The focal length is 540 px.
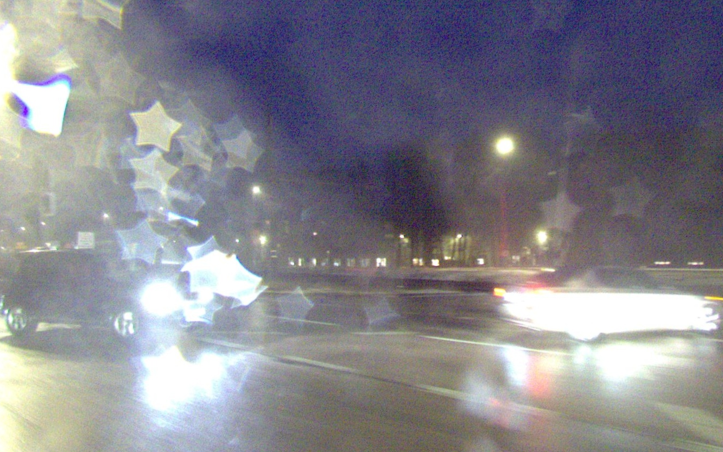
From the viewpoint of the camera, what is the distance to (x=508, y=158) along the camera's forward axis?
55.4 metres

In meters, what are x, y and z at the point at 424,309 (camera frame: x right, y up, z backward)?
(1.96, -2.52, -16.60)

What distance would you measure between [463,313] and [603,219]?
149 feet

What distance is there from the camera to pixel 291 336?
11.2 meters

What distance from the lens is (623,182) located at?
47065 millimetres

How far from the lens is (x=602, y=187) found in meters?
55.2

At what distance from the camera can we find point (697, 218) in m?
45.3

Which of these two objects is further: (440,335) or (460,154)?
(460,154)

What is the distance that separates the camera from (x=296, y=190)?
77.8m

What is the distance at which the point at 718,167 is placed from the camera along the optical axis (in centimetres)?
5362

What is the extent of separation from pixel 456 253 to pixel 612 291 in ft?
170

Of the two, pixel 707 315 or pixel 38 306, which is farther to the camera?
pixel 38 306

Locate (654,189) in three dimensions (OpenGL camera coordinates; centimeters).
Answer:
(2645, 319, -4724)

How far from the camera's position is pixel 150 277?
1174 cm

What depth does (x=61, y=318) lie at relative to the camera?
35.6 ft

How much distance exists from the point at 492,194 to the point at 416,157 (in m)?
12.0

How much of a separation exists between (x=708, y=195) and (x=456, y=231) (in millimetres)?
25683

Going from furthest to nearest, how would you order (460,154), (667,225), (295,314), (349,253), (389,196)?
1. (389,196)
2. (349,253)
3. (460,154)
4. (667,225)
5. (295,314)

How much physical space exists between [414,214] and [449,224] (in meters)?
7.85

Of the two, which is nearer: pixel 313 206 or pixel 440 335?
pixel 440 335

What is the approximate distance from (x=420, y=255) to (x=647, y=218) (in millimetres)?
24632

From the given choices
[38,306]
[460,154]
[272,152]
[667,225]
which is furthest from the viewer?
[460,154]

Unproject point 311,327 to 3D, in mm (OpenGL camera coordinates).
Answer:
(-1146, -2298, -12616)
